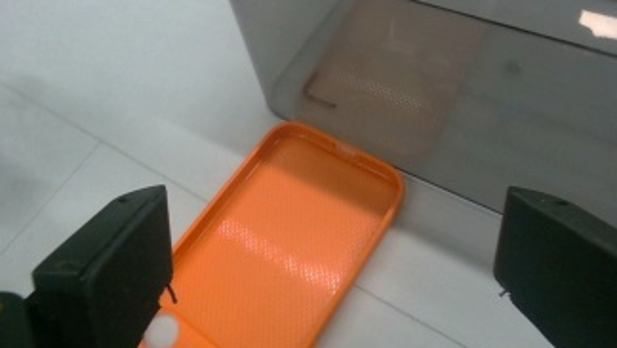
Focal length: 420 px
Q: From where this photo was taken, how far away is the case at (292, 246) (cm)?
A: The distance from the camera to the case at (292, 246) is 19.0 cm.
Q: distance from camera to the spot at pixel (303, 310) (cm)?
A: Looking through the camera, the spot at pixel (303, 310) is about 17.4 cm away.
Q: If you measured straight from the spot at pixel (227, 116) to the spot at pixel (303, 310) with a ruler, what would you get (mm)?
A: The straight-line distance between the spot at pixel (227, 116) and the spot at pixel (303, 310) is 116 mm.
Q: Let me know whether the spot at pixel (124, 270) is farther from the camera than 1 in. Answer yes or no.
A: yes
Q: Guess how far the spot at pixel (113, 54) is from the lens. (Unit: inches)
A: Seen from the camera, the spot at pixel (113, 54) lies at a depth of 10.6 in.
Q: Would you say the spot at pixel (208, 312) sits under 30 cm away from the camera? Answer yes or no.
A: yes
